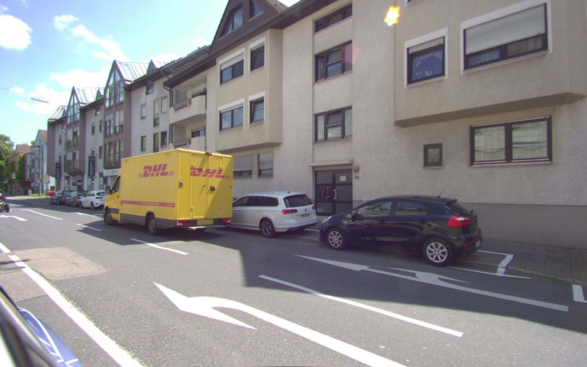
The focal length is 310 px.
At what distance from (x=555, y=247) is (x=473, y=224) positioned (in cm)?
395

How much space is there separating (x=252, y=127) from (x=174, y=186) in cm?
782

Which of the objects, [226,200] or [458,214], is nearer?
[458,214]

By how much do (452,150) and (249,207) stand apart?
701 centimetres

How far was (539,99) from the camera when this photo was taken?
797 cm

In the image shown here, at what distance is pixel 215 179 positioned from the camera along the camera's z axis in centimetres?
991

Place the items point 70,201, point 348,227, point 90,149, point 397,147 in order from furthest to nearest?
point 90,149, point 70,201, point 397,147, point 348,227

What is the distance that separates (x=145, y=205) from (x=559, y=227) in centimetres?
1218

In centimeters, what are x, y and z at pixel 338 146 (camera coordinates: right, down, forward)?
(214, -149, 1314)

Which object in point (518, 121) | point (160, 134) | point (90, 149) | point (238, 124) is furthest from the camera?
point (90, 149)

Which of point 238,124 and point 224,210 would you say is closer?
point 224,210

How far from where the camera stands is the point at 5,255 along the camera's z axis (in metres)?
6.80

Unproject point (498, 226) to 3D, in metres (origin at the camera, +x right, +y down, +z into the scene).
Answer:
(6.20, 1.27, 9.03)

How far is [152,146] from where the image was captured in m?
26.2

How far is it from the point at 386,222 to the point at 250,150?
37.1 feet

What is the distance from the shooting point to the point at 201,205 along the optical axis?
951 cm

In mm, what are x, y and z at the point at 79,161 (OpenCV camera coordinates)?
(-24596, -2412, 35873)

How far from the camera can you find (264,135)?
15.5 meters

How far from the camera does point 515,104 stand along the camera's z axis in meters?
8.38

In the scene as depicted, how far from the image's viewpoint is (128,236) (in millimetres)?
9900

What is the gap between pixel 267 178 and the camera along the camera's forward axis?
16.2 metres

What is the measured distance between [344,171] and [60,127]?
1799 inches

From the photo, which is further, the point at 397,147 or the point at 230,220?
the point at 397,147
